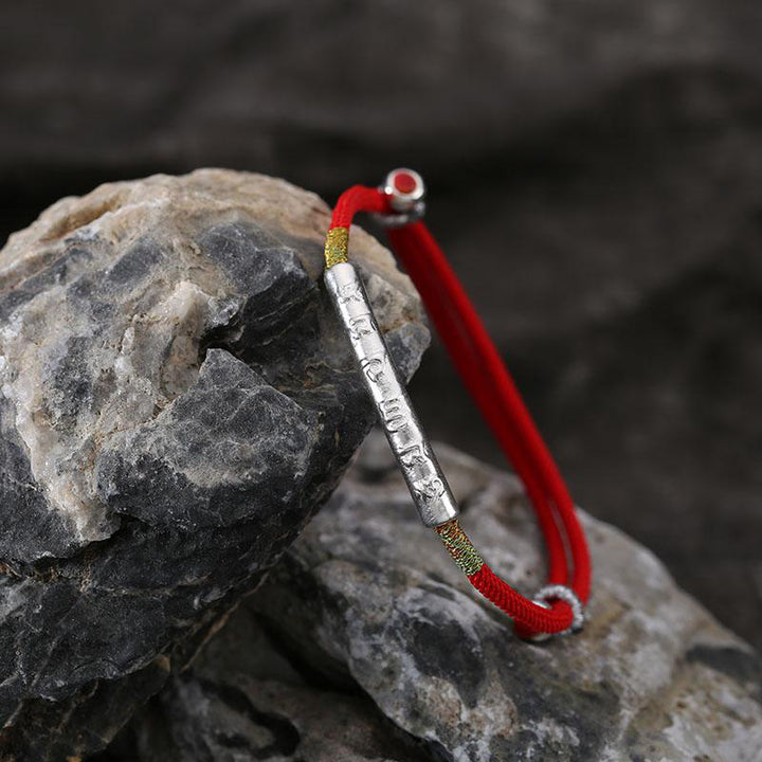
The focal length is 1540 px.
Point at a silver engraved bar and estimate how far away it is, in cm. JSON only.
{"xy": [391, 398], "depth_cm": 17.5}
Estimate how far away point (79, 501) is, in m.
0.166
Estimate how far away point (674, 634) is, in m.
0.209
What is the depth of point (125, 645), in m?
0.170
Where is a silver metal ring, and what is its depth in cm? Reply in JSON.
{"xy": [567, 599], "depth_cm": 20.0}
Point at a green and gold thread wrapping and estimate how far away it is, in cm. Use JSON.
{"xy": [459, 547], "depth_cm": 18.0}
